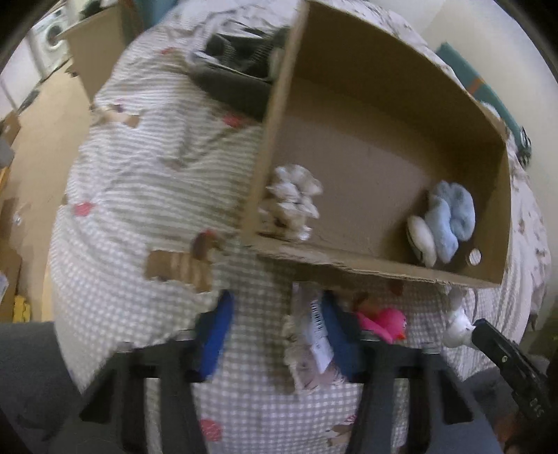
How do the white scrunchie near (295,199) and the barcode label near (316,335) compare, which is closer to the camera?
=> The barcode label.
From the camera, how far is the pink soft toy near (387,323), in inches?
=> Roughly 5.6in.
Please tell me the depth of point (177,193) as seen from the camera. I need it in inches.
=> Roughly 6.6in.
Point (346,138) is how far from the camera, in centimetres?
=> Roughly 19.8cm.
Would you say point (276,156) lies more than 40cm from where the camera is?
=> Nope.
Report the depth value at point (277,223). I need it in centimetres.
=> Roughly 17.3cm.
